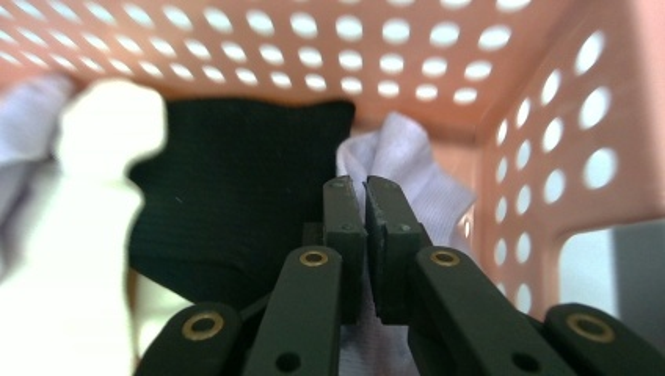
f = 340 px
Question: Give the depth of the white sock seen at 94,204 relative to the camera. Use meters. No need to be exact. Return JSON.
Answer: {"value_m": 0.13}

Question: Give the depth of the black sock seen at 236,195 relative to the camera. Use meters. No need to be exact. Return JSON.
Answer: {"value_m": 0.13}

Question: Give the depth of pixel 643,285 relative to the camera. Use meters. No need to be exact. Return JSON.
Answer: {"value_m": 0.13}

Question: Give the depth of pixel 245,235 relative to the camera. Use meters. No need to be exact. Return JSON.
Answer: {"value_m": 0.12}

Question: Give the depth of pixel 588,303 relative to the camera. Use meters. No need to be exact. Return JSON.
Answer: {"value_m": 0.13}

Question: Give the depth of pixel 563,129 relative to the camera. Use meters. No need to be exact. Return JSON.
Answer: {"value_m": 0.09}

